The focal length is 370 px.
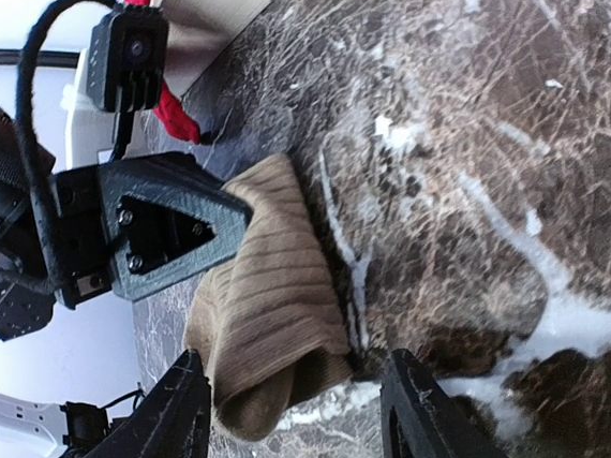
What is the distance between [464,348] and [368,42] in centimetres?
9.6

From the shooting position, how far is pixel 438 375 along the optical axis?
8.8 cm

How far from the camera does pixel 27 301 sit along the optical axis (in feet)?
0.679

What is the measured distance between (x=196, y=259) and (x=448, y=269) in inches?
3.77

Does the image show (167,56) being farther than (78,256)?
Yes

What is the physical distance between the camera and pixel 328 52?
0.128 m

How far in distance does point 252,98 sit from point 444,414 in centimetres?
16.9

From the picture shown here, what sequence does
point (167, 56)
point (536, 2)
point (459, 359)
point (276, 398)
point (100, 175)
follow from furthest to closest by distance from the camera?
point (167, 56), point (100, 175), point (276, 398), point (459, 359), point (536, 2)

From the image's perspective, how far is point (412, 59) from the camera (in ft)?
0.311

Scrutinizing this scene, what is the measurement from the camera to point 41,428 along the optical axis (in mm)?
318

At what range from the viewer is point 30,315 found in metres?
0.213

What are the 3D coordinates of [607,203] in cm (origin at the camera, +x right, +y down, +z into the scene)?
(5.8, -0.5, 5.4)

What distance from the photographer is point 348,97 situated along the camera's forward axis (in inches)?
4.68

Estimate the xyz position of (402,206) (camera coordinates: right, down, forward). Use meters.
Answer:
(0.027, -0.006, 0.100)

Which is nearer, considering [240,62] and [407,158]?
[407,158]

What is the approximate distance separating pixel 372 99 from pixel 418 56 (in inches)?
0.85

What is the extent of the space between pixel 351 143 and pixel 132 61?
11.5cm

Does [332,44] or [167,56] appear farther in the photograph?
[167,56]

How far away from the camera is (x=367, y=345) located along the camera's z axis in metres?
0.112

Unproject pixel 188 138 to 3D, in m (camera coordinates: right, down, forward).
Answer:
(-0.078, -0.060, 0.231)

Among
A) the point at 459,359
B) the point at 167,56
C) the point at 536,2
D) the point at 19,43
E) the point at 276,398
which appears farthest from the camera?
the point at 19,43

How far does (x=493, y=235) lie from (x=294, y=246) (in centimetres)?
6.4

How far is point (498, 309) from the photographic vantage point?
75 millimetres
